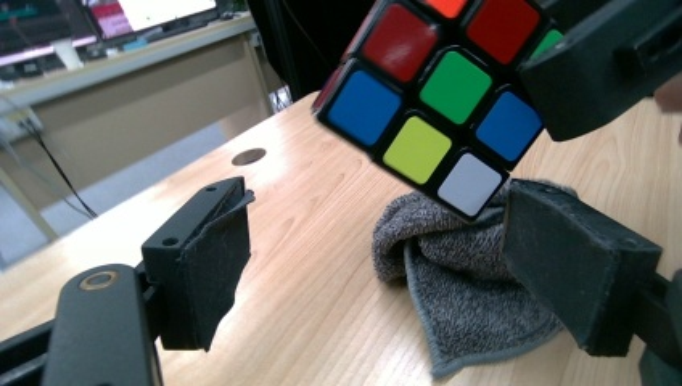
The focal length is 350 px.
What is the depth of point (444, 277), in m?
0.219
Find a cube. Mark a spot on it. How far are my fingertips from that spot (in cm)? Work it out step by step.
Where the fingertips would meet: pixel (370, 216), depth ≈ 11.4 cm
Cube: pixel (435, 97), depth ≈ 10.6 cm
Forward = object depth − fingertip depth = 10.6 − 11.4 = -0.8 cm
Right of the fingertips ≈ 1.9 cm
Down from the fingertips ≈ -3.7 cm
Distance = √(forward² + right² + down²) = √((-0.8)² + 1.9² + (-3.7)²) = 4.2 cm
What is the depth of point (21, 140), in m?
1.168
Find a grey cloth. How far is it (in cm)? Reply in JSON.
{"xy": [459, 282], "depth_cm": 21.8}
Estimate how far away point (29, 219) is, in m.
1.355
